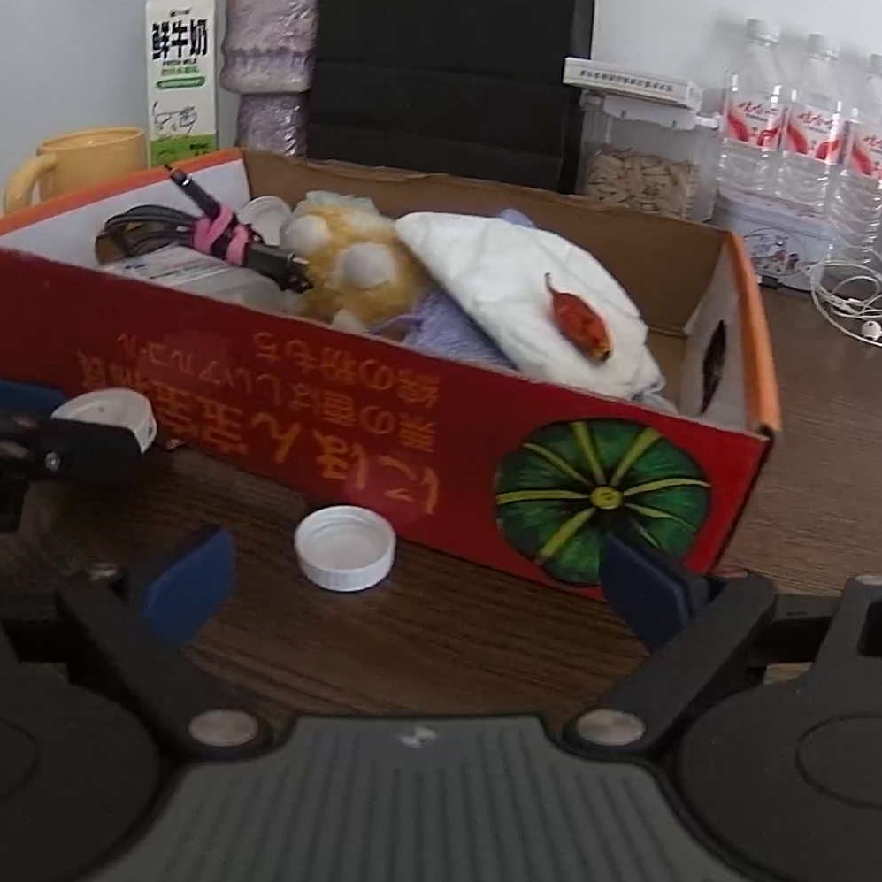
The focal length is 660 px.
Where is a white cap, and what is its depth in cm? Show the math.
Position in the image: (345, 547)
Opposite edges: (295, 549), (395, 549)
Apparent span = 395 - 295 = 100 px
Real span ≈ 3.0 cm
Depth = focal length · real span / apparent span = 660 · 3.0 / 100 = 19.8 cm
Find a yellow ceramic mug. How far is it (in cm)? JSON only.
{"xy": [83, 164], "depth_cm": 43.7}
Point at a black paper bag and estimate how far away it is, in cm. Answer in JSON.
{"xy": [455, 24], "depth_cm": 52.6}
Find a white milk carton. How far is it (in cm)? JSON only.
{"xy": [182, 73], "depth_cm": 58.6}
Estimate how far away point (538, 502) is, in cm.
17.8
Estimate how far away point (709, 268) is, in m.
0.34
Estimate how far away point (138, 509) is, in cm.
21.0
